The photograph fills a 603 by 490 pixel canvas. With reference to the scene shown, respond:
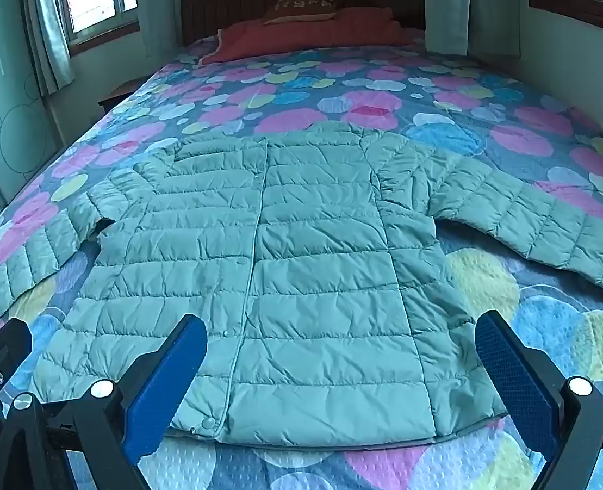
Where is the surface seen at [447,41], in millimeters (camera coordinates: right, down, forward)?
(427, -615, 796)

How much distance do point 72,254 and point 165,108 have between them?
64.8 cm

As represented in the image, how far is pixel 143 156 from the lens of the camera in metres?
0.652

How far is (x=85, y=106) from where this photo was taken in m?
1.970

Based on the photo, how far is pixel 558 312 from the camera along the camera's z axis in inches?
10.72

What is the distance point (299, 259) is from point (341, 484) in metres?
0.233

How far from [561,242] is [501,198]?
0.105 metres

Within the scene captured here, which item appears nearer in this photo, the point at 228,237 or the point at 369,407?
the point at 369,407

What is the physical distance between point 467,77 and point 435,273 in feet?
2.789

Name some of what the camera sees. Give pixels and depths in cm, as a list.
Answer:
- red pillow [310,35]: 129.6 cm
- pale green quilted puffer jacket [272,274]: 35.3 cm

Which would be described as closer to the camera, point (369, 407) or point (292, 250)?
point (369, 407)

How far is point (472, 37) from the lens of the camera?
807mm

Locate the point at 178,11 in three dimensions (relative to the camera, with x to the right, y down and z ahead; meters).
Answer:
(-0.787, -1.357, 1.531)

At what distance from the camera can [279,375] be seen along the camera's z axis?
260mm

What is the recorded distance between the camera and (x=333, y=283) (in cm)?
33.6

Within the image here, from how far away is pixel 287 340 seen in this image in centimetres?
28.9

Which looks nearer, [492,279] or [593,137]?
[492,279]

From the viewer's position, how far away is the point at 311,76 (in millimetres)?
938
